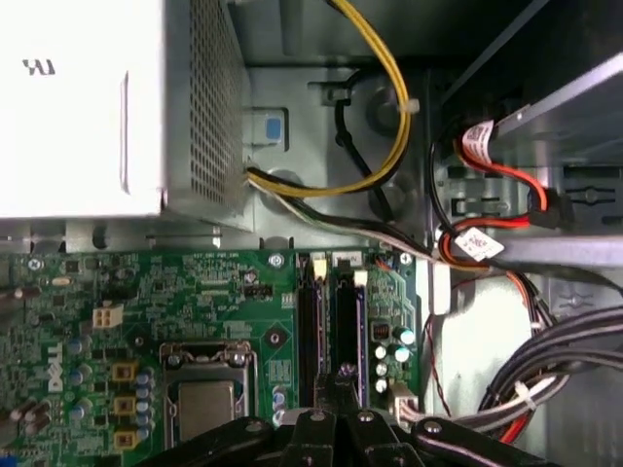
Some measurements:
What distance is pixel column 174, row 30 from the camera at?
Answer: 3.2 inches
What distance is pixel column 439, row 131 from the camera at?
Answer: 8.9 inches
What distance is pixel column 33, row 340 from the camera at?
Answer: 8.3 inches
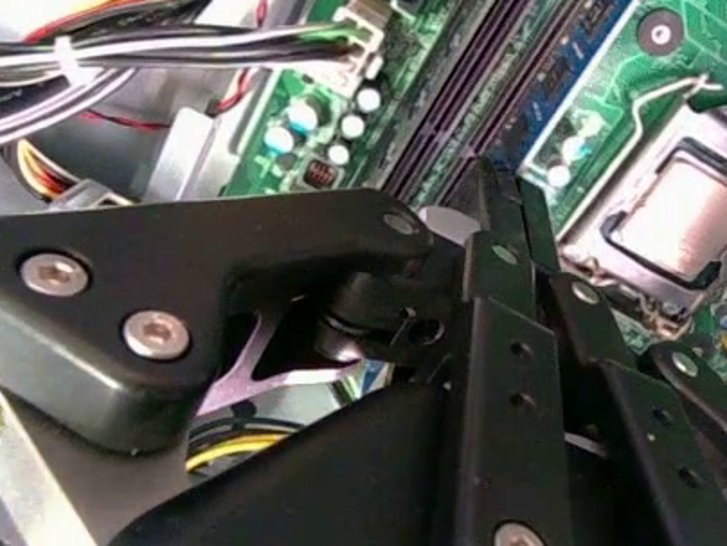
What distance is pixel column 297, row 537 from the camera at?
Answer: 2.6 inches
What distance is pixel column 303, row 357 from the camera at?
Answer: 4.4 inches
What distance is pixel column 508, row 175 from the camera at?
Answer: 6.5 inches
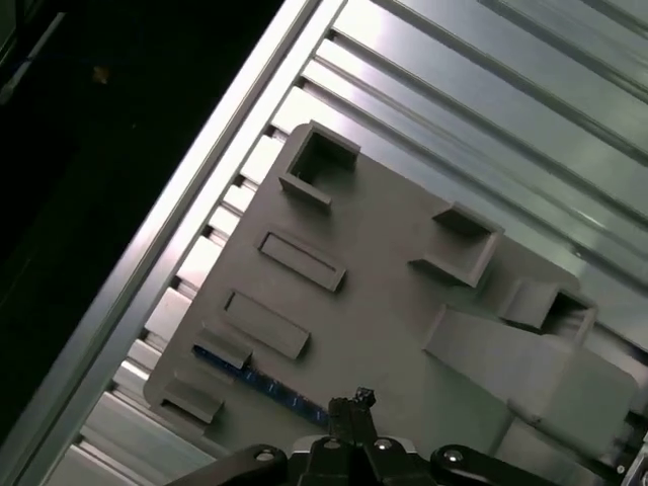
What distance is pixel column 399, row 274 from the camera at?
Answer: 10.2 inches
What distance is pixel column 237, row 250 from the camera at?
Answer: 10.2 inches
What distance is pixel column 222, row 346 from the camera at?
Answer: 9.4 inches
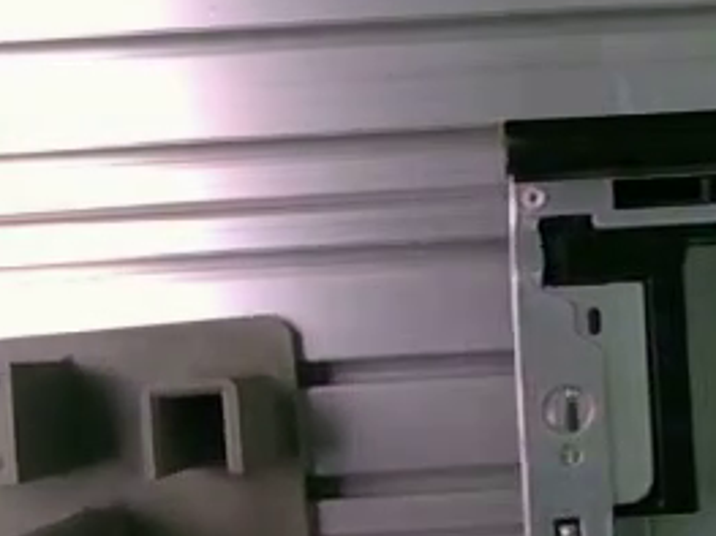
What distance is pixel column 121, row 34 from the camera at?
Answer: 15.8 inches
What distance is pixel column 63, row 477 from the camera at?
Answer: 15.3 inches
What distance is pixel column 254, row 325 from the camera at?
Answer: 15.1 inches
